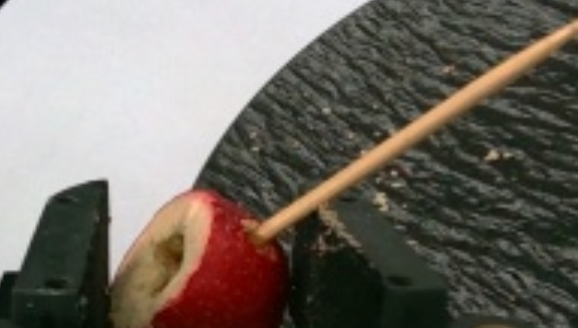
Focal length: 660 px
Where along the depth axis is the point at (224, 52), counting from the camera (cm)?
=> 28.8 cm
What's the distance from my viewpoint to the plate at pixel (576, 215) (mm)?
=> 166 mm
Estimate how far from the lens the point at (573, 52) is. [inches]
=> 7.6 in
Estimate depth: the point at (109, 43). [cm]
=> 34.0 cm
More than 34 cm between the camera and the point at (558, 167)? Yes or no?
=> no
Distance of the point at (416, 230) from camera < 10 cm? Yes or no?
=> no
